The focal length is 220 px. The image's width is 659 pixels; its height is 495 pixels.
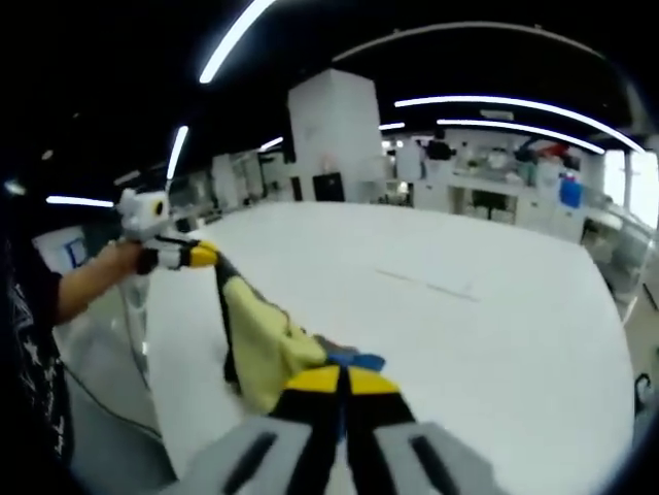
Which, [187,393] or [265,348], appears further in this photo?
[187,393]

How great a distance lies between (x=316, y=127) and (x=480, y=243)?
2911mm

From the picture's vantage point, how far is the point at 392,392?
0.084 m

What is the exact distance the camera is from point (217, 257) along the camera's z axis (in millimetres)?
276

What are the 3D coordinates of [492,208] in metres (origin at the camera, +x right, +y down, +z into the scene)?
(2.254, -0.861, 2.475)

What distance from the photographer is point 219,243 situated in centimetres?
96.7

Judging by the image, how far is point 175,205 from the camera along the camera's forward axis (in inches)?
160.03

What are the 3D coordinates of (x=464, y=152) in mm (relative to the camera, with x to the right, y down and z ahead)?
(3369, -3072, 4407)

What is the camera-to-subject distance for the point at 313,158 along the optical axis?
2.900 metres

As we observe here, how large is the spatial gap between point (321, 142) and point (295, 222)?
2.218 metres

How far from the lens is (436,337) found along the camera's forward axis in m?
0.314

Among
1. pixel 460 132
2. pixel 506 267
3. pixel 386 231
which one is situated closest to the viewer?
pixel 506 267

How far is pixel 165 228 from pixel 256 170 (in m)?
6.110

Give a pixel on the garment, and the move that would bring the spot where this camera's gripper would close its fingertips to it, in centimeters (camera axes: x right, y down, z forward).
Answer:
[263,345], offset (-6.7, 0.3, 1.9)

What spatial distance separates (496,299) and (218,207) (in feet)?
19.611

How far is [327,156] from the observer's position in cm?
269.3

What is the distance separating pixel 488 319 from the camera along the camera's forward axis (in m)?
0.318

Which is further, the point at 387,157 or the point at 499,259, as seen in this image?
the point at 387,157
